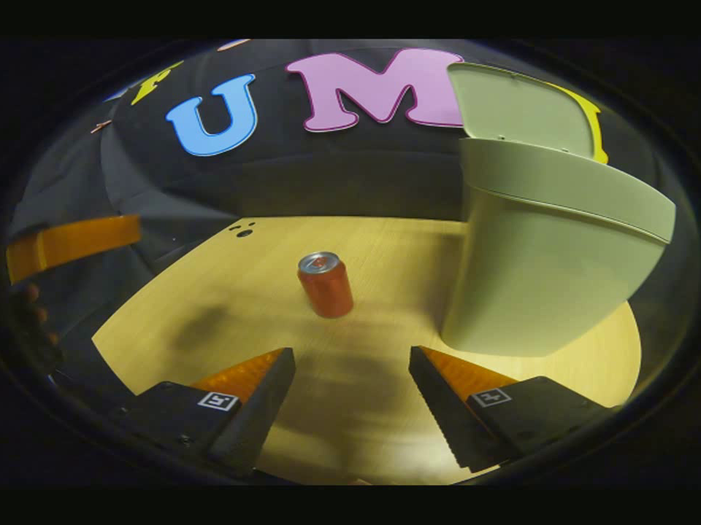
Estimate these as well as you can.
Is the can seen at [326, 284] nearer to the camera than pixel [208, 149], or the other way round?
The can seen at [326, 284]

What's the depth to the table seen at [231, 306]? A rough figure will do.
358 mm

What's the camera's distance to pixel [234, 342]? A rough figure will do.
287 mm

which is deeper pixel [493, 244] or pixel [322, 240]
Pixel [322, 240]

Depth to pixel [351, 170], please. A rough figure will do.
503 mm

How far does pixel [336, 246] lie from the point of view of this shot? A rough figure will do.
503 mm

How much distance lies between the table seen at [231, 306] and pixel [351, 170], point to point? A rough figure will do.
439 mm

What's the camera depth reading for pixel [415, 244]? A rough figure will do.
482 mm

